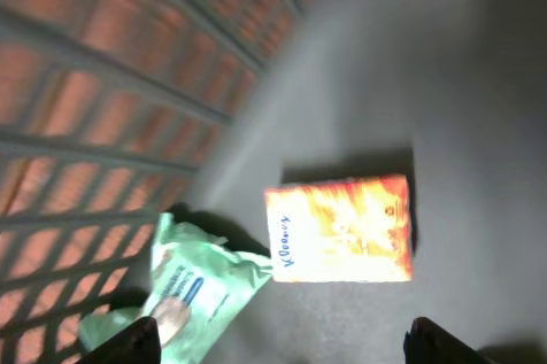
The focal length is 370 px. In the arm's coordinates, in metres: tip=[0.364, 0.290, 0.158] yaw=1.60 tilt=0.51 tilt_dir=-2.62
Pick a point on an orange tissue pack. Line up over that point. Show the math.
Orange tissue pack: pixel (340, 227)
Spot straight below the gripper: (327, 270)
Offset right in the picture: about 0.006 m
Offset up in the picture: about 0.023 m
Picture right, in the arm's axes = (cos(yaw), sin(yaw)) = (cos(1.60), sin(1.60)) = (-0.029, 1.000)
Picture up, in the arm's axes = (-sin(yaw), cos(yaw)) = (-1.000, -0.029)
Move = offset right * picture right + offset up * picture up = 0.006 * (-0.029, 1.000) + 0.023 * (-1.000, -0.029) = (-0.023, 0.005) m
Target = tip + move = (0.364, 0.290) + (-0.023, 0.005) = (0.341, 0.295) m
Distance to move = sqrt((-0.023)^2 + 0.005^2) = 0.024 m
Lined up already (within 0.02 m)? 0.024 >= 0.02, so no
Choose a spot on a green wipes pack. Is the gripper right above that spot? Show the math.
Green wipes pack: pixel (185, 292)
Spot straight below the gripper: (327, 270)
Offset right in the picture: about -0.082 m
Offset up in the picture: about -0.017 m
Picture right, in the arm's axes = (cos(yaw), sin(yaw)) = (cos(1.60), sin(1.60)) = (-0.029, 1.000)
Picture up, in the arm's axes = (-sin(yaw), cos(yaw)) = (-1.000, -0.029)
Move = offset right * picture right + offset up * picture up = -0.082 * (-0.029, 1.000) + (-0.017) * (-1.000, -0.029) = (0.019, -0.082) m
Target = tip + move = (0.364, 0.290) + (0.019, -0.082) = (0.383, 0.208) m
Distance to move = sqrt(0.019^2 + (-0.082)^2) = 0.084 m
Lined up (within 0.02 m)? 0.084 >= 0.02, so no
